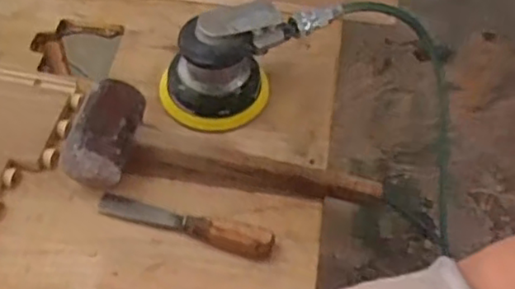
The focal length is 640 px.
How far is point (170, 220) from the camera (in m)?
0.584
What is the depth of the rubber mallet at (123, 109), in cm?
61.6
